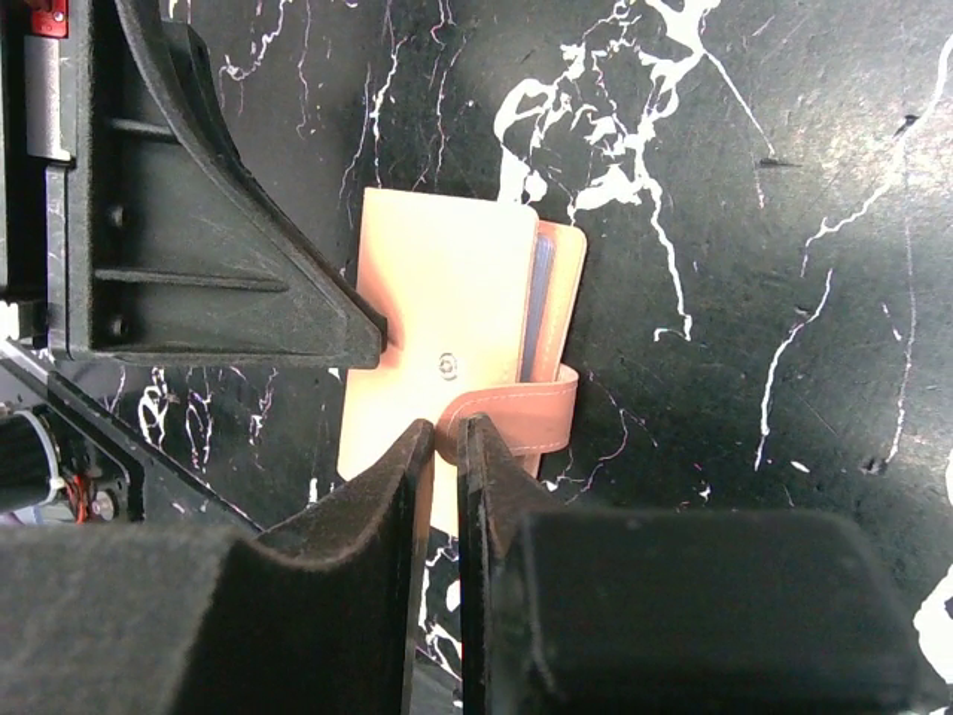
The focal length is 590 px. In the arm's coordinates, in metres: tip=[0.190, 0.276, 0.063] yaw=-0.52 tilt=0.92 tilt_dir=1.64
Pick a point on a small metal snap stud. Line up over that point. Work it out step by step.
Small metal snap stud: at (447, 361)
Where the gripper would land: (457, 424)
Gap right in the image ≈ -0.024 m
Gap up in the image ≈ 0.012 m
Image right, in the arm's axes = (cos(yaw), sin(yaw)) = (cos(-0.52), sin(-0.52)) = (0.868, -0.497)
Image up, in the arm's axes = (-sin(yaw), cos(yaw)) = (0.497, 0.868)
Move = gap right × image right + gap up × image up = -0.024 × (0.868, -0.497) + 0.012 × (0.497, 0.868) = (-0.015, 0.022) m
Target = tip + move = (0.190, 0.276) + (-0.015, 0.022) = (0.175, 0.298) m
Distance to move = √((-0.015)² + 0.022²) = 0.027 m
Lined up already (within 0.02 m)? 0.027 ≥ 0.02, so no
